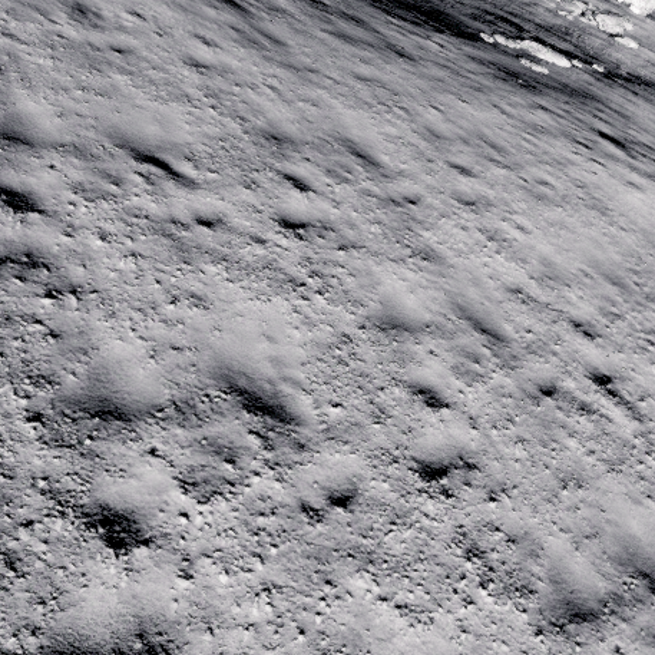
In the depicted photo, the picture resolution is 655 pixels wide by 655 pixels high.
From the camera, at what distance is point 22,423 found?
420cm

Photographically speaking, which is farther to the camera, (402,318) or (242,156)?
(242,156)

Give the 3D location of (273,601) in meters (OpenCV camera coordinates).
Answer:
(-0.53, 2.61, 4.38)

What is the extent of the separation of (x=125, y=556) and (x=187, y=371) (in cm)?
194

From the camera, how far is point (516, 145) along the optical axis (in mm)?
11800

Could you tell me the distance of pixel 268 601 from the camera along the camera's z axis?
14.3ft

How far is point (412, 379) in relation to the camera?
6522mm

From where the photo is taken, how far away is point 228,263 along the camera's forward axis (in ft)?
20.5

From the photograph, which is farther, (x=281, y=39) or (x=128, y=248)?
(x=281, y=39)

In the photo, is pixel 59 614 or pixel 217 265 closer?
pixel 59 614

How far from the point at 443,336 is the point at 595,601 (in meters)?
3.81

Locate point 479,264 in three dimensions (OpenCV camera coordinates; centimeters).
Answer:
(275, -116, 856)

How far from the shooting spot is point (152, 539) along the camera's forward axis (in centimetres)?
421

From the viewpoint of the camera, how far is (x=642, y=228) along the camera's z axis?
11.8 meters

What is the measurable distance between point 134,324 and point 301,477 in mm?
2606

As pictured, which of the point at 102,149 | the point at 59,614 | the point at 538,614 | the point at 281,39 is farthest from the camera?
the point at 281,39

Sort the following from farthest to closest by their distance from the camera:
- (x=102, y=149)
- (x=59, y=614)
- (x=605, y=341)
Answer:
(x=605, y=341) > (x=102, y=149) > (x=59, y=614)

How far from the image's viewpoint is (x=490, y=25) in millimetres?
19528

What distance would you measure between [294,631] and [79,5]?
10498mm

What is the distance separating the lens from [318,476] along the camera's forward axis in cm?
521

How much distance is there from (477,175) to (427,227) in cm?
264

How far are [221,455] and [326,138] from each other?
653cm

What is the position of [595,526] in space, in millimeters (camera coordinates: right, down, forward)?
(3626, 2709, 6500)
